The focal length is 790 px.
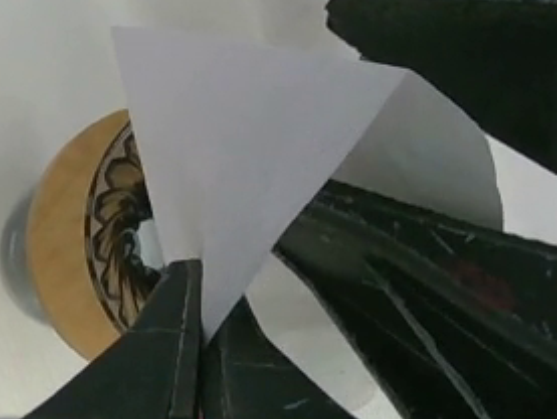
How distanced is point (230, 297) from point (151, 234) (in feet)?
0.74

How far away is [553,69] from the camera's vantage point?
0.501ft

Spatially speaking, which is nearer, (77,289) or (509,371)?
(509,371)

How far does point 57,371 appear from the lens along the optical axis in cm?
44.3

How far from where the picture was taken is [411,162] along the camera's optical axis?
133mm

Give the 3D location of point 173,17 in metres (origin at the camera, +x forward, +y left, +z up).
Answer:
(0.501, 0.068, 0.124)

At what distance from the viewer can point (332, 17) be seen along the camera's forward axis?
0.557 ft

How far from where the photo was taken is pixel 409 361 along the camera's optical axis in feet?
0.50

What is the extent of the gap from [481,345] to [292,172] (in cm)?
4.2

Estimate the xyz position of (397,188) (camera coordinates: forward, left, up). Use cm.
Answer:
(13.6, -2.0, 0.4)

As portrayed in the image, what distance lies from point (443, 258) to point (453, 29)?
58mm

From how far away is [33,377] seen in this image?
17.15 inches

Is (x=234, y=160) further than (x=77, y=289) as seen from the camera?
No

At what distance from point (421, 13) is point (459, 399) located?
0.07m

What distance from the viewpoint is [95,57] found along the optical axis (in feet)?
1.54

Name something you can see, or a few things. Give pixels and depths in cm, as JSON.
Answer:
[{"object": "white paper coffee filter", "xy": [236, 137], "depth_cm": 13.7}]

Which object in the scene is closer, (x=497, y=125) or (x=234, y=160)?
(x=234, y=160)

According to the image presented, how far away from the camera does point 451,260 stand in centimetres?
11.7
